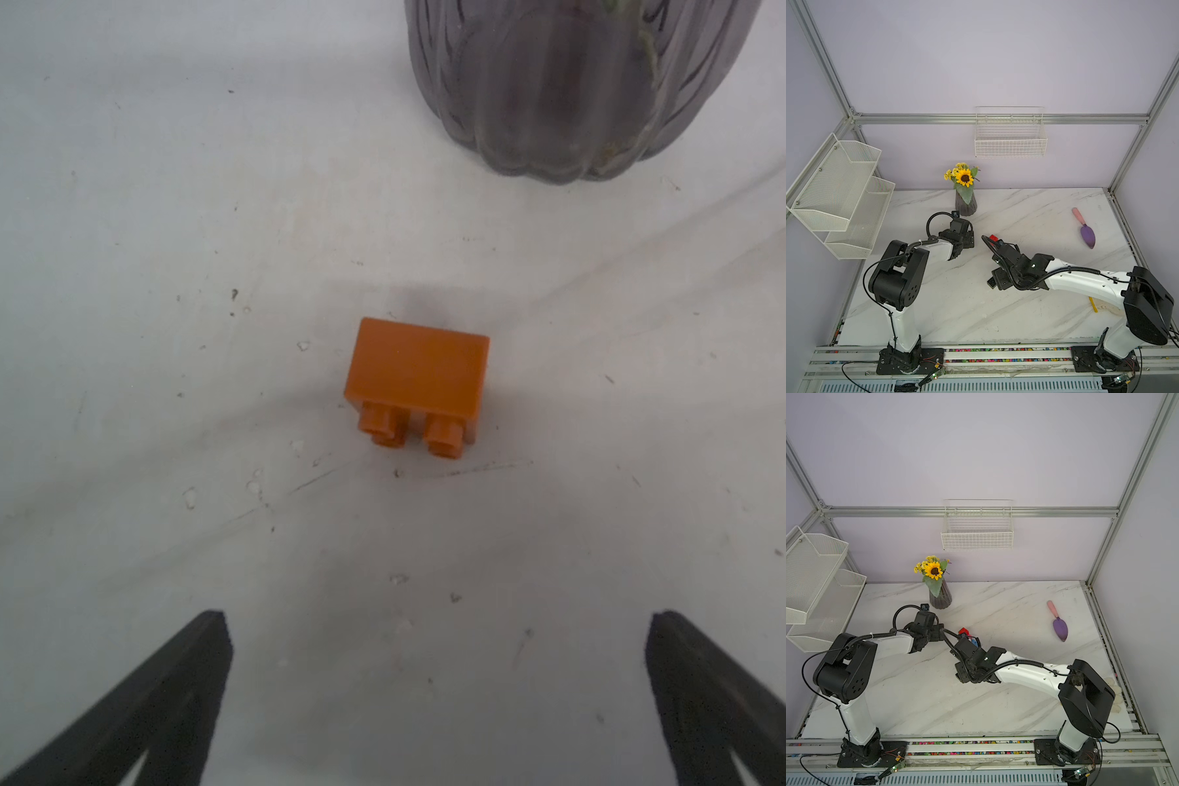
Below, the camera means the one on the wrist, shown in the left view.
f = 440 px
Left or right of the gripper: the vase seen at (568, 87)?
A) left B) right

B) right

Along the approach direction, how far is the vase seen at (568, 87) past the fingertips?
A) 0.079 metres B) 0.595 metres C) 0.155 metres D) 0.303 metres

A) 0.079 metres

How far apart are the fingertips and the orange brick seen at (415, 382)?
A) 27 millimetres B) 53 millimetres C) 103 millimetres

B) 53 millimetres

